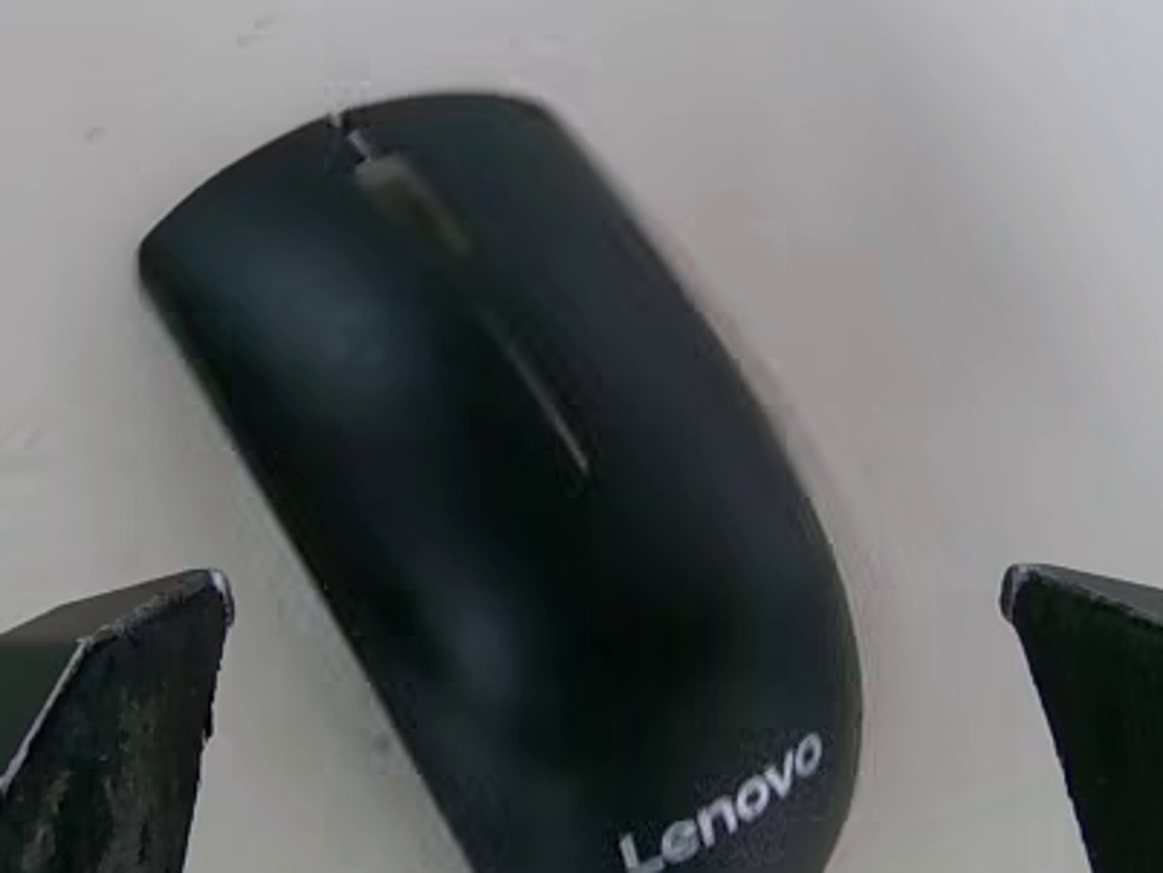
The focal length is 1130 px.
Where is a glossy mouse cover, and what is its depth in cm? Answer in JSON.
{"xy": [525, 472], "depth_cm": 11.5}
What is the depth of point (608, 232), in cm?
13.2
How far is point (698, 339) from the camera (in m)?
0.132
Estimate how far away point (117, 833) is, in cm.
7.2
